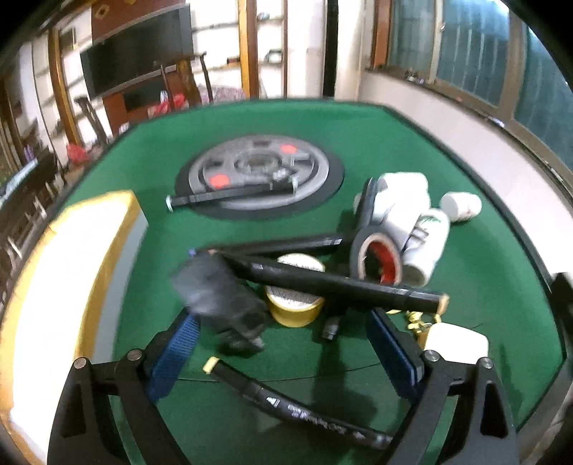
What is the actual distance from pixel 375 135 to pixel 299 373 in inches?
17.34

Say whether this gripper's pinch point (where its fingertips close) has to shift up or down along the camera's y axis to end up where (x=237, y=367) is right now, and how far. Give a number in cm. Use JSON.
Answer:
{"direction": "down", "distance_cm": 4.5}

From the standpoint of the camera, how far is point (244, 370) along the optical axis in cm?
12.6

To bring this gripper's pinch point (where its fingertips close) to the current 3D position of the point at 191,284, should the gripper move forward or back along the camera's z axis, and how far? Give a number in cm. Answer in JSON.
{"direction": "back", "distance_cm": 3.3}

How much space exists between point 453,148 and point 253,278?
53.77 inches

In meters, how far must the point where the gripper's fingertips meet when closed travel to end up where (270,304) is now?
0.008

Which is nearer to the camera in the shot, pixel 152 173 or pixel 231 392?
pixel 231 392

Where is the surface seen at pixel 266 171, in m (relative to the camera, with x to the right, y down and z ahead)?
(-0.021, -0.096, 0.272)

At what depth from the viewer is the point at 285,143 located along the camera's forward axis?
1.081ft

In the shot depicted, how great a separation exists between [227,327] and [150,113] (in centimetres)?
251.8

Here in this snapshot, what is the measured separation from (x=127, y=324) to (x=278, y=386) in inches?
5.05

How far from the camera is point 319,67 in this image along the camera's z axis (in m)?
1.596

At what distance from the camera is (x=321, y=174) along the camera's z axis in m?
0.269

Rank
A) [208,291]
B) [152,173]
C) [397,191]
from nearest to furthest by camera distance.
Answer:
[208,291] < [397,191] < [152,173]

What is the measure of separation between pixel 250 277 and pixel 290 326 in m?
0.047

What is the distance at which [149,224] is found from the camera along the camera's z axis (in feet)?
0.703

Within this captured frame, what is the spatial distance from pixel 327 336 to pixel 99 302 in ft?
0.530

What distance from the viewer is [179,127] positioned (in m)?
0.427

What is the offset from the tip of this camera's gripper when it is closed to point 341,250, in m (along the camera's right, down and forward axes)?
(0.039, -0.032, 0.012)

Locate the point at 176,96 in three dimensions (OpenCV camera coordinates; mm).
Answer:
(-1004, -1414, 1529)

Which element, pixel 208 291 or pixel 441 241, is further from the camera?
pixel 441 241

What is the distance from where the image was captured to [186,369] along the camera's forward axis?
0.122 m

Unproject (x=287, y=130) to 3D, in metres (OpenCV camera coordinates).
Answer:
(0.009, -0.220, 0.375)

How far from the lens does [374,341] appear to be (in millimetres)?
93

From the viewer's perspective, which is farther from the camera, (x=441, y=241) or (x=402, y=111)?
(x=402, y=111)

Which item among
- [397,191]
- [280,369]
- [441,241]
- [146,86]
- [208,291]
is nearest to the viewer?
[208,291]

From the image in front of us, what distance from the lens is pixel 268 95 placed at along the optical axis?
180.4 centimetres
